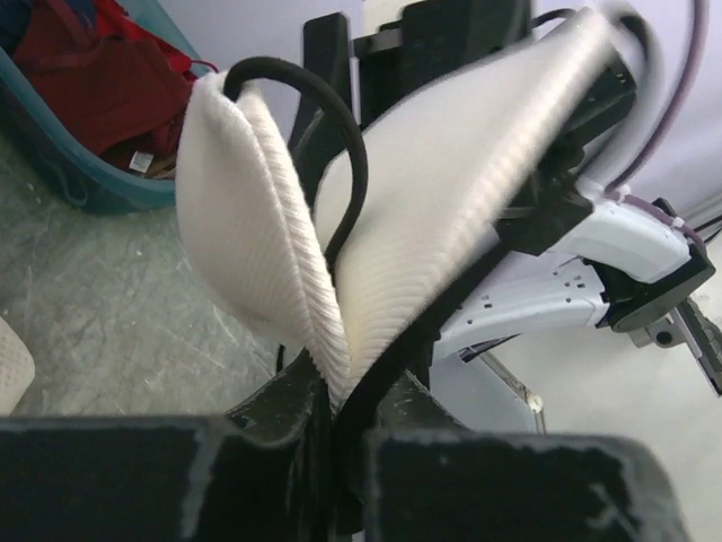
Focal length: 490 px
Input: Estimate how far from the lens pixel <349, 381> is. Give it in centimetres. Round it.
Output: 10 cm
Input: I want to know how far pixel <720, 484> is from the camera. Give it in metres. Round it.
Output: 1.23 m
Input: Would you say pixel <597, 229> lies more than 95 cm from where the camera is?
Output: no
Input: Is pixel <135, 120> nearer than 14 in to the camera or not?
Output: no
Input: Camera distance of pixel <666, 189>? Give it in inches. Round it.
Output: 27 in
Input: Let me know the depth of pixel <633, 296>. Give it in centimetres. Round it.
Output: 48 cm
